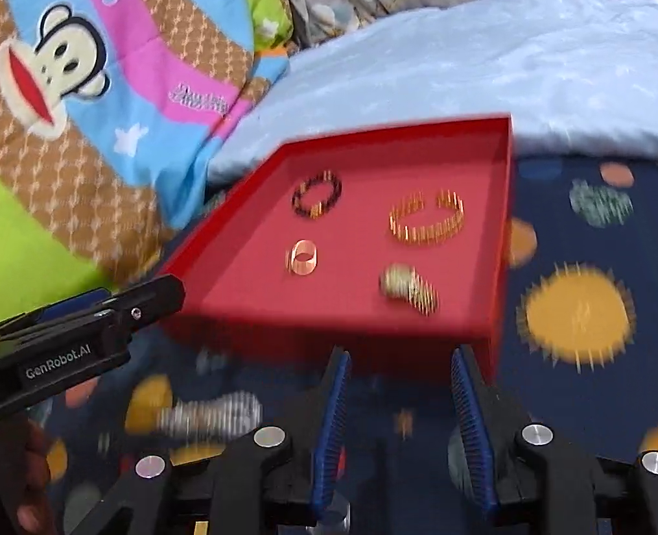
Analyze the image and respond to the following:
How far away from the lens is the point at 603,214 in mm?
243

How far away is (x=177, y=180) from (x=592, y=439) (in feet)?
1.64

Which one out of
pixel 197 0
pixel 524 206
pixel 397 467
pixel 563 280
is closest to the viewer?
pixel 397 467

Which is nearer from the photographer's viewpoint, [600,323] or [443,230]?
[600,323]

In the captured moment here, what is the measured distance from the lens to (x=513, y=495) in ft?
0.19

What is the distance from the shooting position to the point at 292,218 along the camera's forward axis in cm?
38.3

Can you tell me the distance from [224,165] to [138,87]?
252 millimetres

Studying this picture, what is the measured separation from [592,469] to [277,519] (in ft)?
0.21

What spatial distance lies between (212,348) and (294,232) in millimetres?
137

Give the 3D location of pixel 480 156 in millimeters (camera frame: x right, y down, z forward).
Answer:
(136, -103, 339)

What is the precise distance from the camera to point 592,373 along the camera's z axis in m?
0.17

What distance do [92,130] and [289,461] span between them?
56.9 cm

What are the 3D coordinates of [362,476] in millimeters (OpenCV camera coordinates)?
(13, 100, 174)

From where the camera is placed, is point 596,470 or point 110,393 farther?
point 110,393

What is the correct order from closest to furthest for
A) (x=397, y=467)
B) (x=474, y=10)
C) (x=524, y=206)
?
(x=397, y=467)
(x=524, y=206)
(x=474, y=10)

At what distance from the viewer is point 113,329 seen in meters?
0.14

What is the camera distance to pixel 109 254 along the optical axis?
0.41 meters

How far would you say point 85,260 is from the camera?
39.6 centimetres

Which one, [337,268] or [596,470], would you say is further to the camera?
[337,268]

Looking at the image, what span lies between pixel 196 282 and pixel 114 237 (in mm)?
186

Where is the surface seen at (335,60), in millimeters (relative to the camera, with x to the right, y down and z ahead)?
(0, -431, 764)

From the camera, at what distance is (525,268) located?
23.5cm

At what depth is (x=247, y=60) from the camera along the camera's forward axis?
2.220 ft
